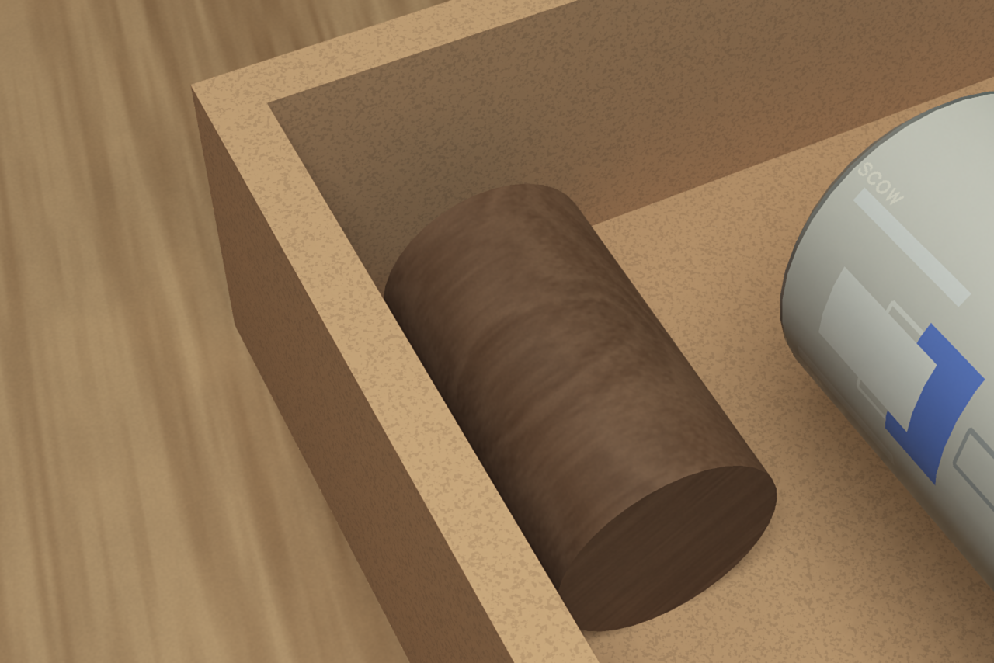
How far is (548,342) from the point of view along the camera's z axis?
1.135ft

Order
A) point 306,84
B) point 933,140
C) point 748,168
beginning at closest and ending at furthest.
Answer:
point 933,140 < point 306,84 < point 748,168

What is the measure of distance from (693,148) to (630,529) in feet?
0.41

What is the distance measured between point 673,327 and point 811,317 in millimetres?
96

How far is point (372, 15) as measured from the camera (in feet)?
1.58

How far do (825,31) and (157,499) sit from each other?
0.609 ft

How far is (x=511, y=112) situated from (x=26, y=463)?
13.0cm

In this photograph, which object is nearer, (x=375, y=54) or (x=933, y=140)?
(x=933, y=140)

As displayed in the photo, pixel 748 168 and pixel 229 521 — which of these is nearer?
pixel 229 521

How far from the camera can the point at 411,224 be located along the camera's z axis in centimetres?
39.9

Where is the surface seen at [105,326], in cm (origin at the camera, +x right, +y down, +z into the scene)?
(-9.0, -0.1, 41.4)

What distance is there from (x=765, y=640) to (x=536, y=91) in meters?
0.12

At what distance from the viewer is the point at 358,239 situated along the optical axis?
0.39m

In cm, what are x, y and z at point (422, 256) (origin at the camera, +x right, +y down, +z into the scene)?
(-1.5, -1.5, 36.8)

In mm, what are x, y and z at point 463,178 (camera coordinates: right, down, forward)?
(-7, -34, 396)

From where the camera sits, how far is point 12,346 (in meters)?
0.41

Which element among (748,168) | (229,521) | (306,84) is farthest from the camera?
(748,168)

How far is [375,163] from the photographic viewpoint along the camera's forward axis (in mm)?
379

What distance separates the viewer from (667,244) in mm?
425

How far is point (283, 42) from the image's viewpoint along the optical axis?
0.48 m

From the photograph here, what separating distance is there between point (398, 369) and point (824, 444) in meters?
0.12

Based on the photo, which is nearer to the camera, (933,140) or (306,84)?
(933,140)

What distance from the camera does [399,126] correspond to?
37.5 cm
